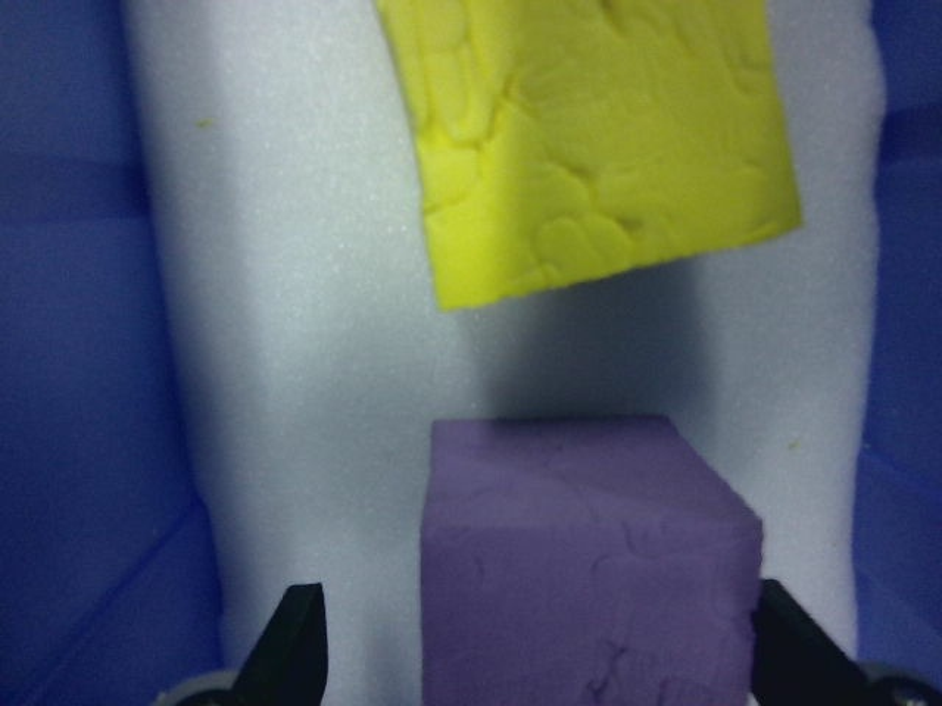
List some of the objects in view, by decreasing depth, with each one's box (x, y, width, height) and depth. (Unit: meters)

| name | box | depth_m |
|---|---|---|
| blue plastic bin | [855, 0, 87, 688] | 0.165 |
| blue plastic bin | [0, 0, 221, 706] | 0.138 |
| purple foam block | [421, 418, 340, 288] | 0.121 |
| yellow foam block | [377, 0, 424, 309] | 0.108 |

